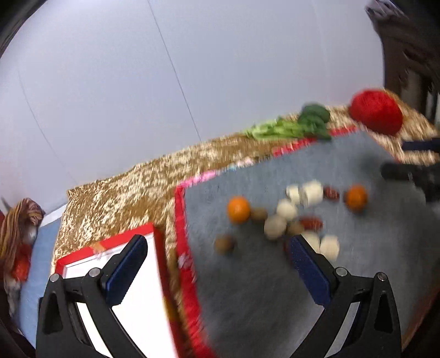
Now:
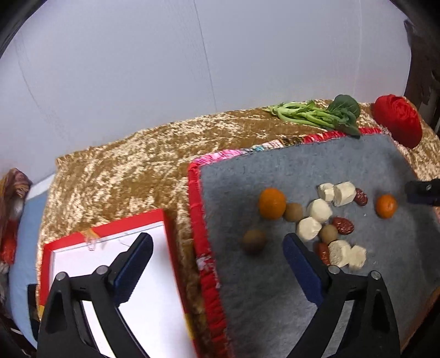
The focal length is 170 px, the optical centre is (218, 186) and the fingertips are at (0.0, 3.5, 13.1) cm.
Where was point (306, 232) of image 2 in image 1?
[271, 231]
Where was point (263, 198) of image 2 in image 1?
[231, 207]
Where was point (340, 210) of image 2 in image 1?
[310, 209]
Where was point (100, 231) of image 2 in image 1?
[105, 244]
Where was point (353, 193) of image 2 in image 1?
[320, 192]
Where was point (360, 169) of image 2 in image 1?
[331, 169]
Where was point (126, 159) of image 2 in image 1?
[127, 188]
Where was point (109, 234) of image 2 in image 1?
[113, 247]
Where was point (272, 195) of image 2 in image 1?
[238, 204]
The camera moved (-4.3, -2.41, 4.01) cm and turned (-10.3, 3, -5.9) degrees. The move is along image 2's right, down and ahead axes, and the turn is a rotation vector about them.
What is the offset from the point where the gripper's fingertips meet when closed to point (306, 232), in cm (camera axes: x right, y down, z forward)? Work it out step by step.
Match in image 1: (271, 231)
Lens distortion: too large to triangulate
Estimated depth: about 15.2 cm
Right of the camera: about 9.0 cm
Down from the camera: about 4.7 cm
From the fingertips = (right, down, depth) - fingertips = (9.0, 4.7, 15.2) - (0.0, 3.5, 13.1) = (9.0, 1.2, 2.1) cm
Between the fingers? no
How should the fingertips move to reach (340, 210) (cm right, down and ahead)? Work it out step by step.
Match in image 1: (310, 209)
Lens distortion: too large to triangulate
Estimated depth: about 17.0 cm
Right of the camera: about 15.2 cm
Down from the camera: about 3.0 cm
From the fingertips = (right, down, depth) - fingertips = (15.2, 3.0, 17.0) - (0.0, 3.5, 13.1) = (15.2, -0.5, 3.9) cm
Between the fingers? no
